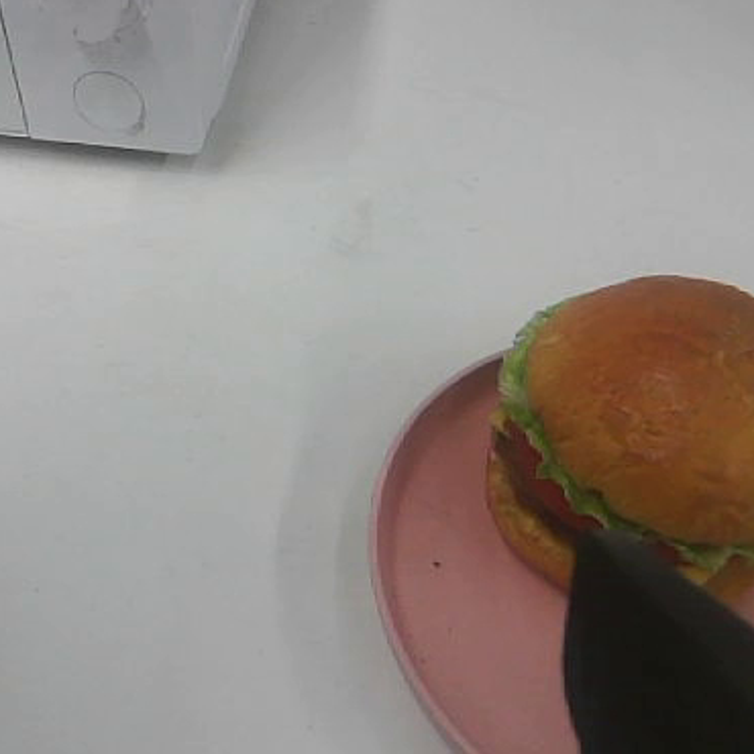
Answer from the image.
Between the burger at (671, 418) and the pink round plate at (459, 579), my fingertips are closest to the burger.
